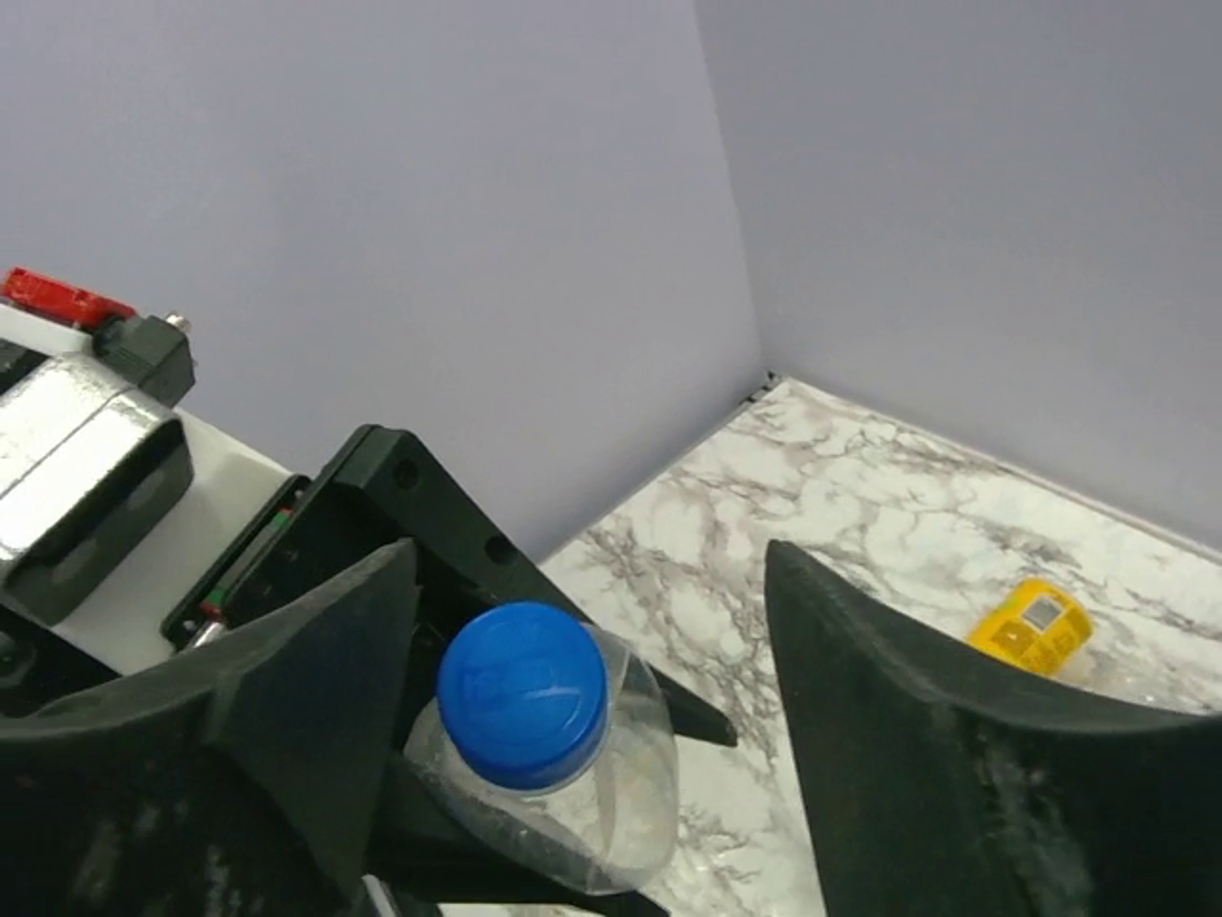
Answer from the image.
### Is a finger opening of 7 centimetres too small for the blue cap @ [524, 669]?
Nope.

### Which way must the blue cap @ [524, 669] move to reach the yellow-labelled bottle @ [1037, 629], left or right?
Right.

### Look at the blue cap @ [524, 669]. Is the yellow-labelled bottle @ [1037, 629] farther from the camera than that, or closer?
Farther.

